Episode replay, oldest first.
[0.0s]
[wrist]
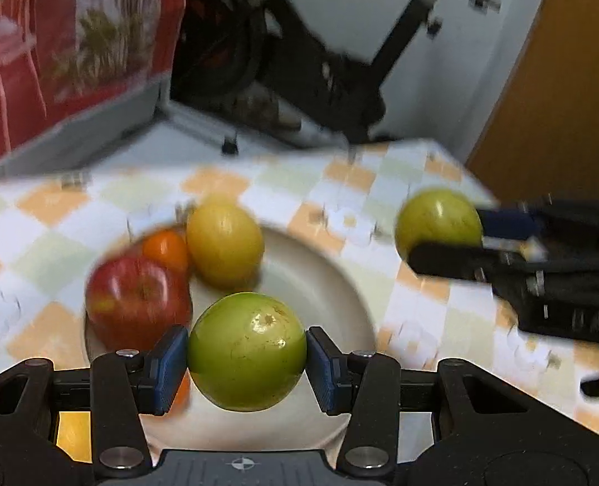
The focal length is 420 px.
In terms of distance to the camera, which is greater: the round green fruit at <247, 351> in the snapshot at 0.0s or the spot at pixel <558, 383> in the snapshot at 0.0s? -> The spot at pixel <558, 383> in the snapshot at 0.0s.
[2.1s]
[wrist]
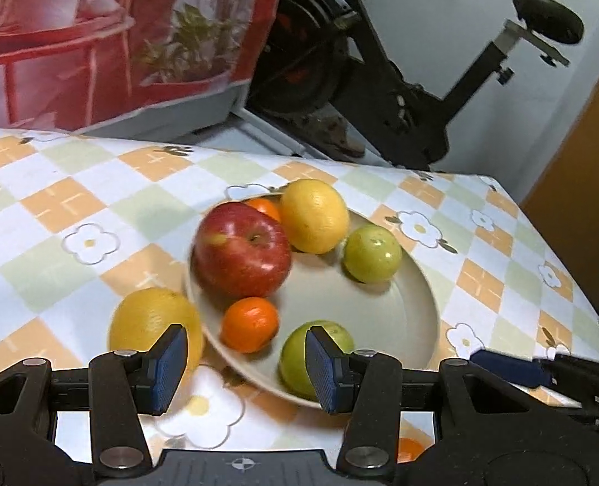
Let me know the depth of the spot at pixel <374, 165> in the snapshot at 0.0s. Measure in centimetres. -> The camera is 50.2cm from the spot at pixel <374, 165> in the snapshot at 0.0s.
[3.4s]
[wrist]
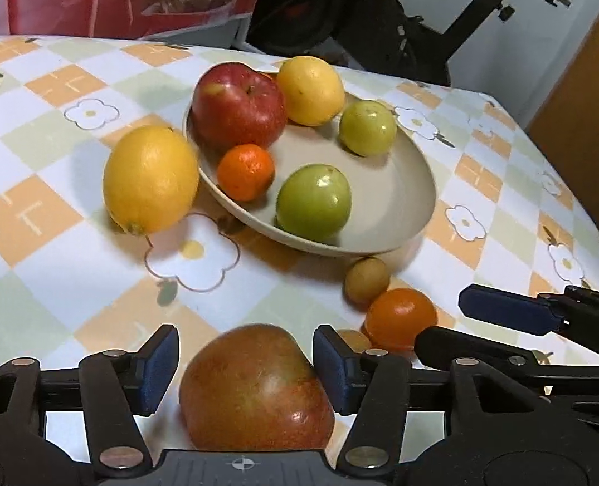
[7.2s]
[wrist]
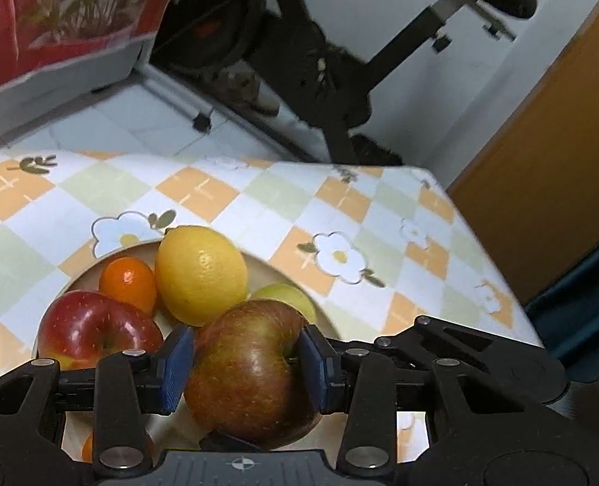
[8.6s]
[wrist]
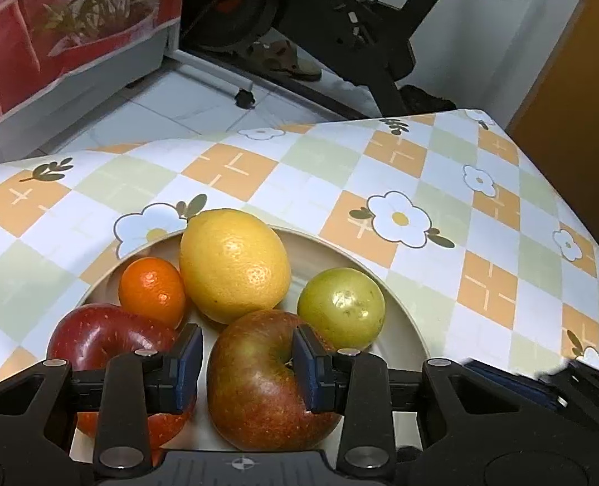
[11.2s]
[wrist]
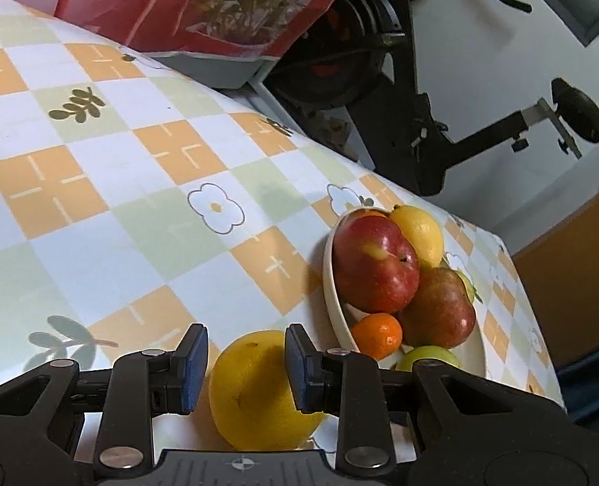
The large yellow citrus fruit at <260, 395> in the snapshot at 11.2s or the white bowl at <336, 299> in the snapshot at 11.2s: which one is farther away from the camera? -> The white bowl sits farther back.
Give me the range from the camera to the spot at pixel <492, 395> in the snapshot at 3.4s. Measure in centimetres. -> That's 8.5cm.
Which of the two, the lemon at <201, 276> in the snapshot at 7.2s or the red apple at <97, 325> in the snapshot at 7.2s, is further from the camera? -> The lemon, it's more distant.
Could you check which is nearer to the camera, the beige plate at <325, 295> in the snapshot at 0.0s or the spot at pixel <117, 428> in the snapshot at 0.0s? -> It's the spot at pixel <117, 428> in the snapshot at 0.0s.
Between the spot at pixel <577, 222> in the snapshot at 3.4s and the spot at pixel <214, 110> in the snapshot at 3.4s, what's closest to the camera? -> I'd say the spot at pixel <214, 110> in the snapshot at 3.4s.
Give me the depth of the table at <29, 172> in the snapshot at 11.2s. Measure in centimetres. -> I'd estimate 19.7cm.
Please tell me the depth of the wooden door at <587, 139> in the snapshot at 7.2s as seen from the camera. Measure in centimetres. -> The wooden door at <587, 139> in the snapshot at 7.2s sits about 61.6cm away.
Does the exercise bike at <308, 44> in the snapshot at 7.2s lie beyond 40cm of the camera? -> Yes
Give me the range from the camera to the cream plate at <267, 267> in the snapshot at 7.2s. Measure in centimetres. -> The cream plate at <267, 267> in the snapshot at 7.2s sits about 28.8cm away.
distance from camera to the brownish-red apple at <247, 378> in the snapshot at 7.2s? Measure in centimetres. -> Roughly 14.5cm.
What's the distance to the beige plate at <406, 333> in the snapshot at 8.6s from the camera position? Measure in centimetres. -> Roughly 23.1cm from the viewpoint.
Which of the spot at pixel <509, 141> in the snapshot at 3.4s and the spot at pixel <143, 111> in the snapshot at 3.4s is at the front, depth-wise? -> It's the spot at pixel <143, 111> in the snapshot at 3.4s.
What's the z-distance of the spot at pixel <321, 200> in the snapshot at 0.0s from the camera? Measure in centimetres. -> 42.2cm.
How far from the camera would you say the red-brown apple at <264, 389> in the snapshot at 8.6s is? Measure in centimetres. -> Somewhere near 14.1cm.
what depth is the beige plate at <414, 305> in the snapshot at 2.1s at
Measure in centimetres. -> That's 33.2cm.
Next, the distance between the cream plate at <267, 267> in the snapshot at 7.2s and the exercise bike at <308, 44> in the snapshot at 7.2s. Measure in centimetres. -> Just about 83.4cm.
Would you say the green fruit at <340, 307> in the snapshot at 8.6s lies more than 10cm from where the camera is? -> Yes
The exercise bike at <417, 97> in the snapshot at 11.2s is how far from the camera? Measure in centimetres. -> 107.6cm or so.
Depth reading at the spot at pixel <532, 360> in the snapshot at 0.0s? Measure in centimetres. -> The camera is 33.8cm from the spot at pixel <532, 360> in the snapshot at 0.0s.
